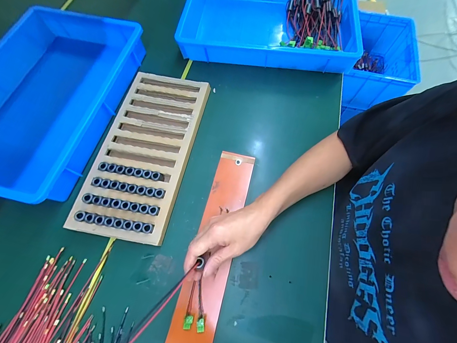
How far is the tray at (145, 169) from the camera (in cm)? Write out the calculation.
Endpoints: (163, 76), (111, 238)
True span: about 35.8 cm
Apparent span = sqrt((163 - 111)^2 + (238 - 76)^2) = 170 px
Focal length: about 230 px
Distance from the camera = focal length * true span / apparent span = 230 * 35.8 / 170 = 48.4 cm
